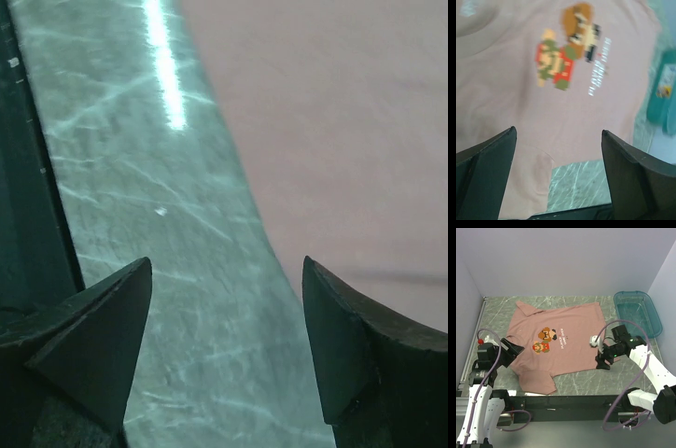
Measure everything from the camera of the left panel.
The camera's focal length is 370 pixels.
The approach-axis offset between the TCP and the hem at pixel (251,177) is 10.3 centimeters.
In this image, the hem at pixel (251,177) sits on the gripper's right.
